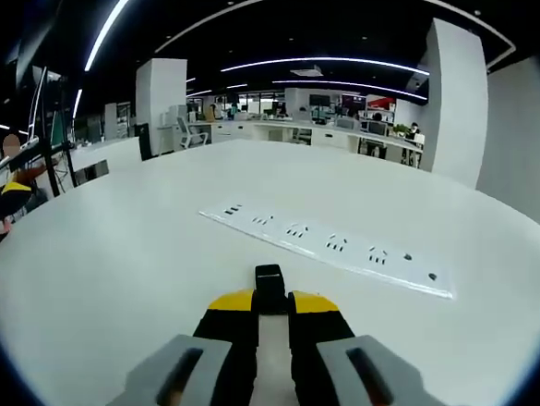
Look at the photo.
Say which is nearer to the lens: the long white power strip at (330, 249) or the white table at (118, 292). I'd say the white table.
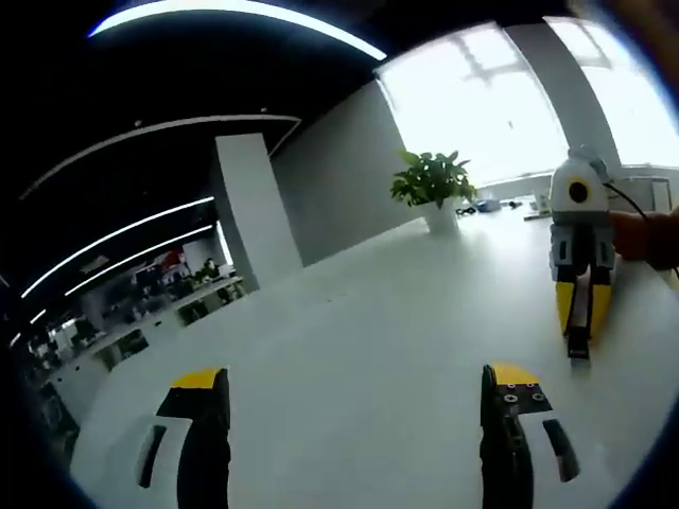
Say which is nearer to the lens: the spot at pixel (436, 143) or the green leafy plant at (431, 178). I'd say the green leafy plant at (431, 178).
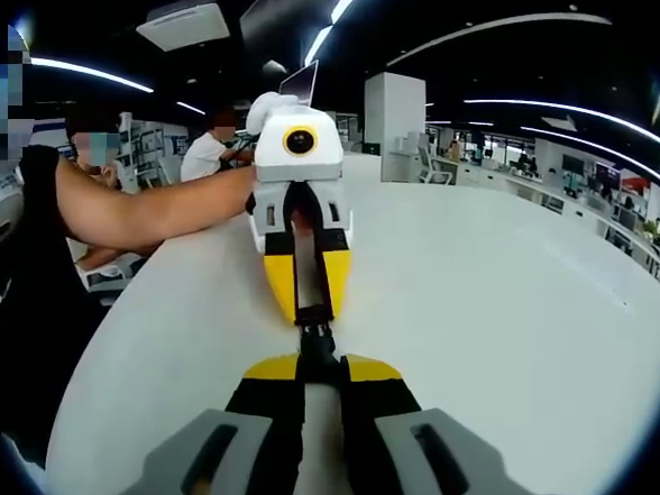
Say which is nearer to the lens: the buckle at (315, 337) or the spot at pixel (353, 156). I'd say the buckle at (315, 337).
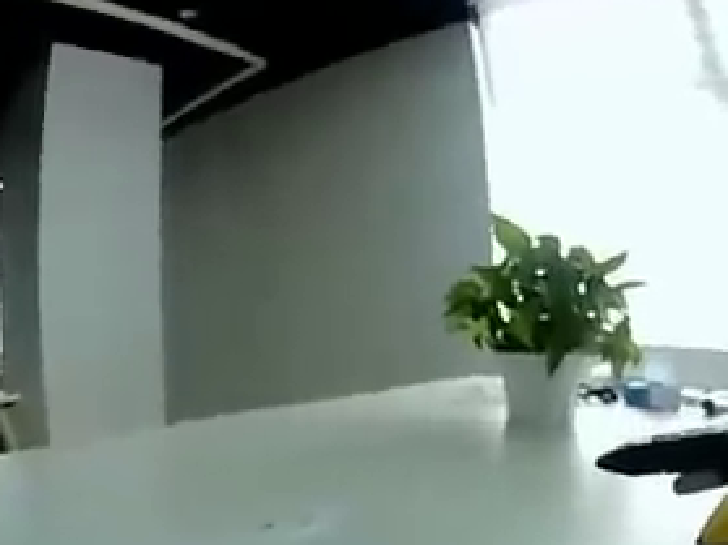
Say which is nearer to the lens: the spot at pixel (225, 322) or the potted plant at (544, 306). I'd say the potted plant at (544, 306).
